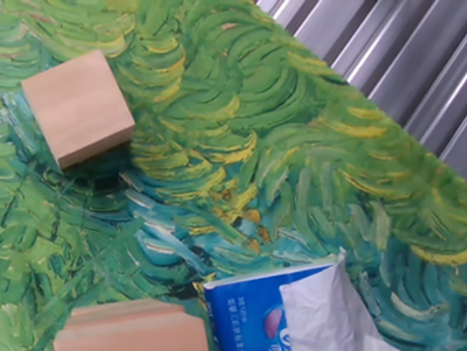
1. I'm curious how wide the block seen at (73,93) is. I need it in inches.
2.4 in
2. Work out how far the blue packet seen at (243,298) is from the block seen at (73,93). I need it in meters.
0.188 m
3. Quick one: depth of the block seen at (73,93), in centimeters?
42.6 cm
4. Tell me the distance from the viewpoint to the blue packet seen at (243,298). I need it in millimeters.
443 mm
